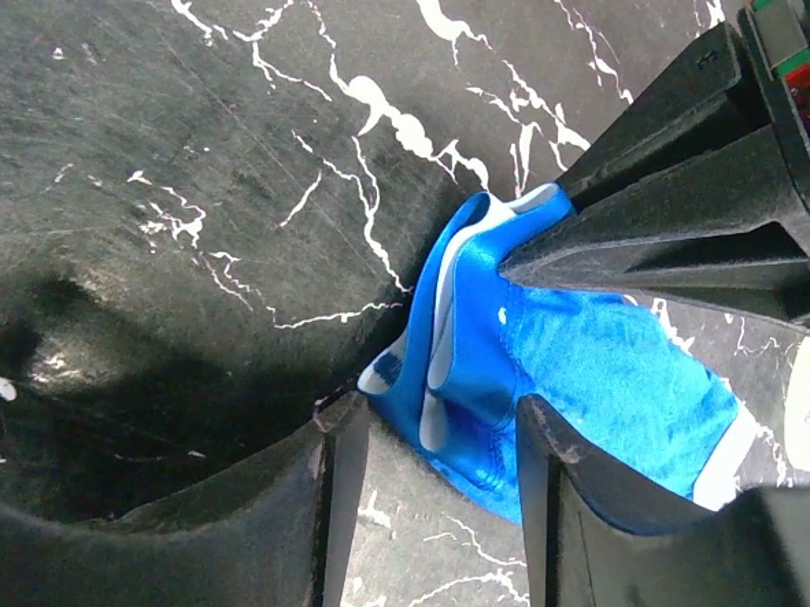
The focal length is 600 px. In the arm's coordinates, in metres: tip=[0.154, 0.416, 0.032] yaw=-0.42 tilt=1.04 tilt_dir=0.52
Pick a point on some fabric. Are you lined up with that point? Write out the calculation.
Fabric: at (502, 341)
Spot straight below the gripper: (415, 400)
Gap right in the picture ≈ 0.028 m
Gap up in the picture ≈ 0.014 m
Picture right, in the arm's axes = (cos(yaw), sin(yaw)) = (cos(-0.42), sin(-0.42)) = (0.913, -0.408)
Picture up, in the arm's axes = (-sin(yaw), cos(yaw)) = (0.408, 0.913)
Move = gap right × picture right + gap up × picture up = 0.028 × (0.913, -0.408) + 0.014 × (0.408, 0.913) = (0.031, 0.001) m
Goal = tip + move = (0.154, 0.416) + (0.031, 0.001) = (0.185, 0.417) m
Length of the move = √(0.031² + 0.001²) = 0.031 m
Lined up (within 0.02 m)? 0.031 ≥ 0.02, so no
